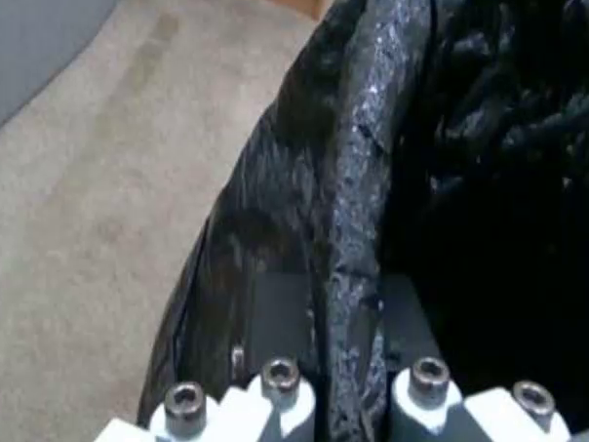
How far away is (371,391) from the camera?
0.092 meters

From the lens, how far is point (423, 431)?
0.282ft

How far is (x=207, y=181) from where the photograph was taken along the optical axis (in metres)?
0.697

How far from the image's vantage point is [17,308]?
496mm

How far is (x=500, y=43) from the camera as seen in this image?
159 millimetres

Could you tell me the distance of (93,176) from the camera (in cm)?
64.2

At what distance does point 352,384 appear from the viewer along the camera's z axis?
0.301 ft

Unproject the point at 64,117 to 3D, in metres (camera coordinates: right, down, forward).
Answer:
(-0.335, -0.113, 0.694)

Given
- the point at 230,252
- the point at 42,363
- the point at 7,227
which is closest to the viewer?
the point at 230,252

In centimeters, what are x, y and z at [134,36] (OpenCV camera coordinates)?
(-29.0, -25.0, 87.3)

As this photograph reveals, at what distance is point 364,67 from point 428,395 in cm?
6.1

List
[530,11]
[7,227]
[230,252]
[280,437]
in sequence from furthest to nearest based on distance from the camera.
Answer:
[7,227] → [530,11] → [230,252] → [280,437]

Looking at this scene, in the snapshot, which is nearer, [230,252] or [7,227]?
[230,252]

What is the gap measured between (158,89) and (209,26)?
0.218 meters

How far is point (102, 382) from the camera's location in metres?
0.474

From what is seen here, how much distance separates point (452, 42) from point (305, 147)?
2.10 inches

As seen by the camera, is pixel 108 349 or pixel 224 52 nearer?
pixel 108 349

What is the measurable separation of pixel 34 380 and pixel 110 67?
18.20 inches

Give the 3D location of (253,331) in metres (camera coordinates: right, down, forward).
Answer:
(-0.009, 0.018, 0.102)

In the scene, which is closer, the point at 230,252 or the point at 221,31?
the point at 230,252

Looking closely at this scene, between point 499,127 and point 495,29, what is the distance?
1.13 inches

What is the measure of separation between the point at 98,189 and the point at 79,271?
0.369 ft

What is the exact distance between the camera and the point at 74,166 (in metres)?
0.644
